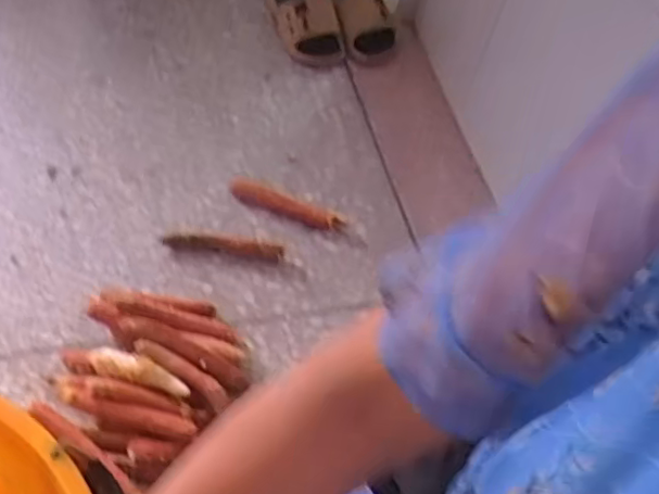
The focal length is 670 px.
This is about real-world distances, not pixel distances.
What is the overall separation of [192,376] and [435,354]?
2.221 feet

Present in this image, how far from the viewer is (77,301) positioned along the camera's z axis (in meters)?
1.050

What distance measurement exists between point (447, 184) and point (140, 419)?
742 millimetres

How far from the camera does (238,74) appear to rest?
143.7 cm

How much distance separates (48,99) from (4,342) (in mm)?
592

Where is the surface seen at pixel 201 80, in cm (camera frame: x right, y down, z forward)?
(-26.4, -32.6, 140.1)

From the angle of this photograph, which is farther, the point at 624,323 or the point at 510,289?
the point at 510,289

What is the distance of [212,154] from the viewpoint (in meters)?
1.322

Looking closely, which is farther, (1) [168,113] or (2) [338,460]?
(1) [168,113]

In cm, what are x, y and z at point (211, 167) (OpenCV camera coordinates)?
(-22.9, -14.7, 130.2)

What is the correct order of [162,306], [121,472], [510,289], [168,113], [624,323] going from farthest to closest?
[168,113]
[162,306]
[121,472]
[510,289]
[624,323]

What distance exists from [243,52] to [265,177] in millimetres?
356

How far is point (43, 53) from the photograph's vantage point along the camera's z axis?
146.7 cm

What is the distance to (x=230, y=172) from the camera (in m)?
1.301

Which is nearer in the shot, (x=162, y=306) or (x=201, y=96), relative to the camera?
(x=162, y=306)

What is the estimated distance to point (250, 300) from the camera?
110.2cm

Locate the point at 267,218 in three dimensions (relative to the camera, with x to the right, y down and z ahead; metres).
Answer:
(-0.113, -0.047, 1.202)

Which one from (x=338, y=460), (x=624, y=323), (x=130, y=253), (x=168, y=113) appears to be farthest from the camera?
(x=168, y=113)

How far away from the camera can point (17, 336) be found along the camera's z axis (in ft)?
3.254

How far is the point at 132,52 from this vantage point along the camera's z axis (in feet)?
4.890

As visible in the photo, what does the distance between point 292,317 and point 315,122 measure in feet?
1.579

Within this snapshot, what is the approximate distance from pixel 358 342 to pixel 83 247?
0.900 m

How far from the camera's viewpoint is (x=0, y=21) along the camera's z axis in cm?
152.4
